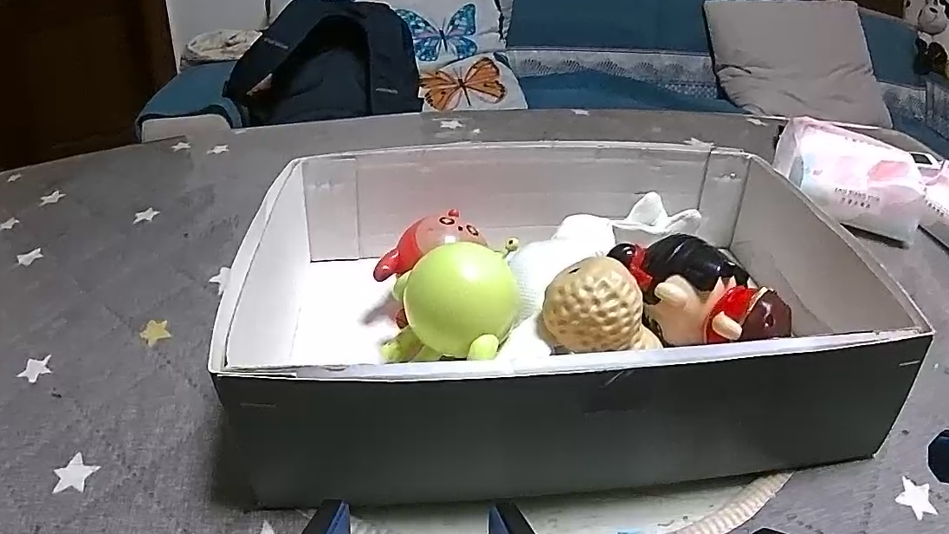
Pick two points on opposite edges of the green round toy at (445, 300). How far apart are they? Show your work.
Physical size: about 4.7 cm
Edges: (402, 302), (517, 299)
Size in the image = sqrt((517 - 402)^2 + (302 - 299)^2) = 115 px
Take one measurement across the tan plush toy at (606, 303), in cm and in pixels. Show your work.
Physical size: about 3.9 cm
Edges: (543, 307), (642, 302)
Size in the image = sqrt((642 - 543)^2 + (307 - 302)^2) = 99 px
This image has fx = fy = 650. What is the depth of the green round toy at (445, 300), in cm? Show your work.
Distance = focal length * physical size / size in the image = 650 * 4.7 / 115 = 26.6 cm
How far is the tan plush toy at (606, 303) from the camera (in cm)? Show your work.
Distance = focal length * physical size / size in the image = 650 * 3.9 / 99 = 25.6 cm
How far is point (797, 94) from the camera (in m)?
1.563
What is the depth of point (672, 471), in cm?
23.0
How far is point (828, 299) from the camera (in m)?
0.276
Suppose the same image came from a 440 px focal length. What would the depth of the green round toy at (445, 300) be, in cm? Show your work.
Distance = focal length * physical size / size in the image = 440 * 4.7 / 115 = 18.0 cm
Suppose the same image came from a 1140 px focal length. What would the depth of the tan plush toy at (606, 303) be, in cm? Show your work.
Distance = focal length * physical size / size in the image = 1140 * 3.9 / 99 = 44.9 cm
